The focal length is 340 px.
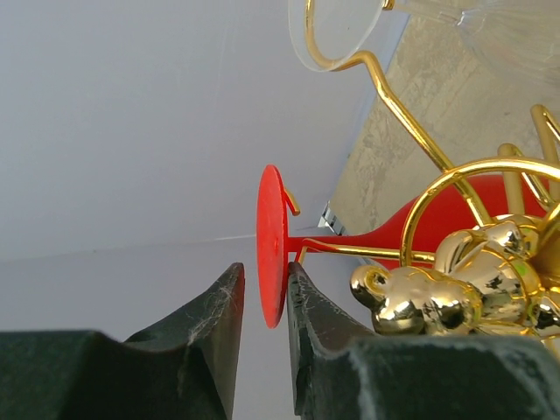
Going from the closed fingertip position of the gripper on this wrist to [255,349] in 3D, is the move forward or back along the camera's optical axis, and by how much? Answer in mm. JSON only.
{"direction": "forward", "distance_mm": 297}

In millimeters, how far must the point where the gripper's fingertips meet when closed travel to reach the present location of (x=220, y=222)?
430

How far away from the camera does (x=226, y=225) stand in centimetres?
57.6

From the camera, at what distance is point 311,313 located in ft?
0.289

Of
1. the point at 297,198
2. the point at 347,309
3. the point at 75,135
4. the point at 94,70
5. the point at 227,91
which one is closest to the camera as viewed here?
the point at 94,70

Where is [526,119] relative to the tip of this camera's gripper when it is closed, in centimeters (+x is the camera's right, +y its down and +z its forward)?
(25.2, -11.9, 19.1)

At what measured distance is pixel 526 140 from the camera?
0.341m

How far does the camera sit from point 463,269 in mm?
89

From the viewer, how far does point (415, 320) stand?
77 mm

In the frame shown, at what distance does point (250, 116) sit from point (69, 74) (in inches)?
8.43

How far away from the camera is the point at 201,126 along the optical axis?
1.470 ft

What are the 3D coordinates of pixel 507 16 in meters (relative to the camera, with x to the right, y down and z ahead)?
(0.229, -0.202, 0.345)

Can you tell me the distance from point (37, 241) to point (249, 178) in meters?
0.301

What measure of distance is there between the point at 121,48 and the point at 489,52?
39.4 cm

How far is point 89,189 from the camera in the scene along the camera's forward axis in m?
0.432

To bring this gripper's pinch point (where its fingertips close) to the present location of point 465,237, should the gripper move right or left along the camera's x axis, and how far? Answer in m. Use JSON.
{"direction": "right", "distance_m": 0.059}

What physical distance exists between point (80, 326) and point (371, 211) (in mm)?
431

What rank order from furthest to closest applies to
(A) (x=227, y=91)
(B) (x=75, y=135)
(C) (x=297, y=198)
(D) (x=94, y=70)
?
(C) (x=297, y=198)
(A) (x=227, y=91)
(B) (x=75, y=135)
(D) (x=94, y=70)

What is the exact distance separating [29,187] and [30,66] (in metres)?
0.142

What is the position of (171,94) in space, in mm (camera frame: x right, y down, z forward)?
(-136, -142, 406)

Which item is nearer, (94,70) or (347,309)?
(94,70)

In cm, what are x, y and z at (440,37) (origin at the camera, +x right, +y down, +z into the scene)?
(19.1, -21.5, 41.1)

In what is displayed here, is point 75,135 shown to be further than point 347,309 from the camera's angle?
No

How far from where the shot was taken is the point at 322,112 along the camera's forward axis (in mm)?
513

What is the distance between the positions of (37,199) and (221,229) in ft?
0.859

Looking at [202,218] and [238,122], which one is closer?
[238,122]

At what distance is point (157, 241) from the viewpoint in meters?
0.531
